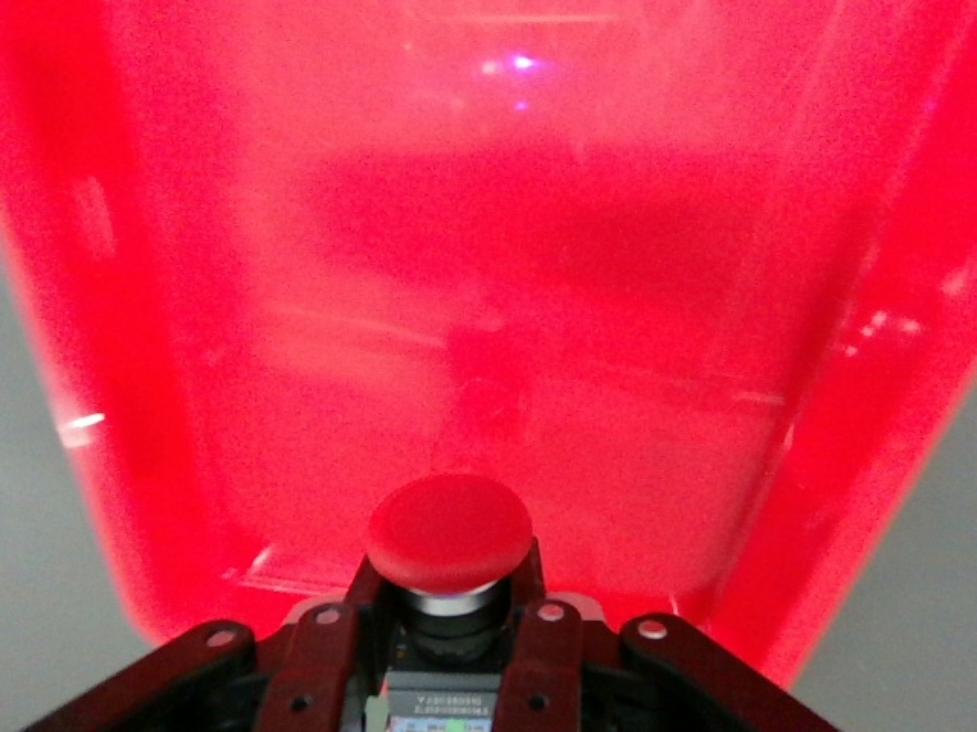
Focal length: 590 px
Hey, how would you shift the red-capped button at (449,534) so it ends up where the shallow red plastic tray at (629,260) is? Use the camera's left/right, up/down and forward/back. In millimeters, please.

right 51, up 72, forward 42

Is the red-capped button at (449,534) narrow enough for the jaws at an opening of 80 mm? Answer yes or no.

Yes

